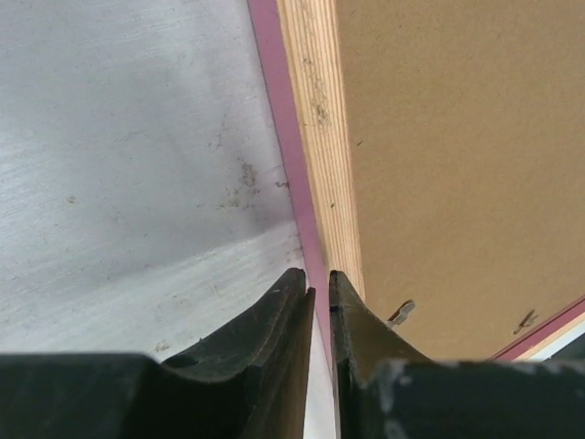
Q: distance between pixel x=436, y=36 and pixel x=381, y=3? Measure in centimeters. Tell me briefly.
Answer: Pixel x=436, y=36 and pixel x=381, y=3 sit about 2.5 cm from each other.
What depth does the camera see pixel x=207, y=71 at? Measure in centimeters. Tell me briefly.
Answer: Pixel x=207, y=71 sits 12.3 cm from the camera.
I need to know which of pixel x=436, y=36 and pixel x=237, y=277 is farther from the camera. Tell me briefly.
Answer: Comparing pixel x=237, y=277 and pixel x=436, y=36, the more distant object is pixel x=237, y=277.
I'd like to know which is nearer the camera: pixel x=381, y=3 or pixel x=550, y=182. Tell me briefly.
Answer: Looking at pixel x=381, y=3 and pixel x=550, y=182, the camera sits closer to pixel x=381, y=3.
Give me the range from the camera to pixel x=203, y=97. Measure in centimeters. Tell me briefly.
Answer: The distance from the camera to pixel x=203, y=97 is 12.7 cm.
What's the camera depth reading for pixel x=404, y=307? Measure in centimeters. Tell me briefly.
Answer: Pixel x=404, y=307 appears at a camera distance of 21.3 cm.
